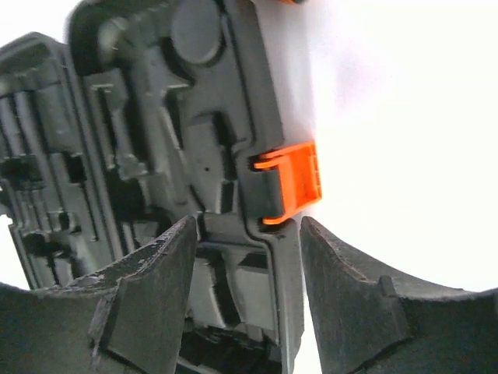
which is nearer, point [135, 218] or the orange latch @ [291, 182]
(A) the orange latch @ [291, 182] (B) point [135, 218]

(A)

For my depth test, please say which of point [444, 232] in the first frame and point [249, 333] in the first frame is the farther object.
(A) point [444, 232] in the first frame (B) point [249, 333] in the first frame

(B)

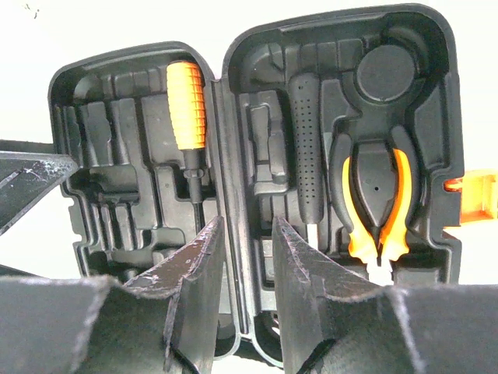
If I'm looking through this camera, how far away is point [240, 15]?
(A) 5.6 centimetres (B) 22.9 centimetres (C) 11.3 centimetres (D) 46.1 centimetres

(B)

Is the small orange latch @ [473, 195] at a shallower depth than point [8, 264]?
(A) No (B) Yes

(B)

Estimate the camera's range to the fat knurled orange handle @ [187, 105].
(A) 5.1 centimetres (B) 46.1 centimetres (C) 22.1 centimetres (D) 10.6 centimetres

(C)

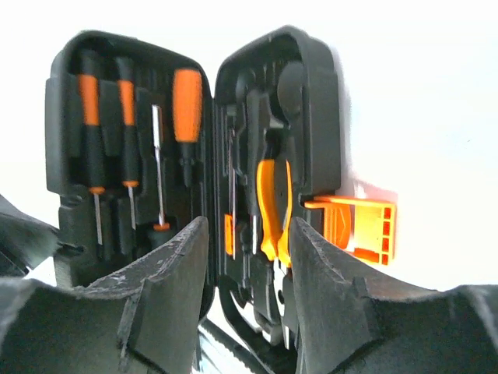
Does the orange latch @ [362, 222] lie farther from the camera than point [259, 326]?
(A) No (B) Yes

(A)

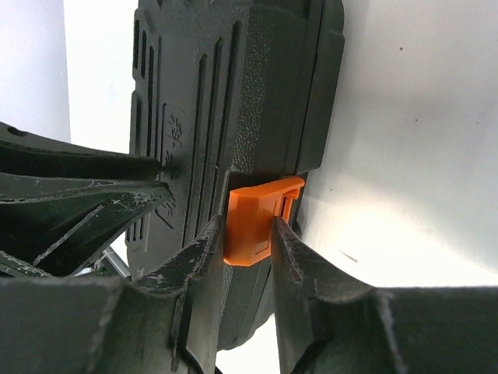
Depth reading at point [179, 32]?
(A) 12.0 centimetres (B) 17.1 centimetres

(B)

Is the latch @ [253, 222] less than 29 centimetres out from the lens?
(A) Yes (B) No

(A)

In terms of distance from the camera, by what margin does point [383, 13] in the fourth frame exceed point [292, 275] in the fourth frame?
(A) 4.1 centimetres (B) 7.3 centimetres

(B)

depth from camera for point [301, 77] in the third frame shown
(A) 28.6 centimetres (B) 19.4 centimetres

(B)

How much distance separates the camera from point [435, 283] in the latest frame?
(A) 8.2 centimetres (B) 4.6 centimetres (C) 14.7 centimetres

(C)

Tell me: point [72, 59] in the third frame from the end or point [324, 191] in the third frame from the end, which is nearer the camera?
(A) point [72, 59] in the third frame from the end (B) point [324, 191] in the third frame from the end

(B)

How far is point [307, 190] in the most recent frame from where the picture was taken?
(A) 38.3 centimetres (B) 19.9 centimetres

(B)

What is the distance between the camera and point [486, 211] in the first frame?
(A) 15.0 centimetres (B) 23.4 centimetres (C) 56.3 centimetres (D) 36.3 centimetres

(A)

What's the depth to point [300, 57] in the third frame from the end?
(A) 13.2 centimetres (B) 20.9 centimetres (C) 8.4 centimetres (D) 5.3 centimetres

(B)

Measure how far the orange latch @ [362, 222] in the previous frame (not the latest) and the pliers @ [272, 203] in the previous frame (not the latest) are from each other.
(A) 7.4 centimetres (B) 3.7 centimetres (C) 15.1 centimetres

(A)

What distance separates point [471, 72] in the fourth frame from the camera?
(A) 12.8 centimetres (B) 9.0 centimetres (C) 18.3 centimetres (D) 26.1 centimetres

(A)

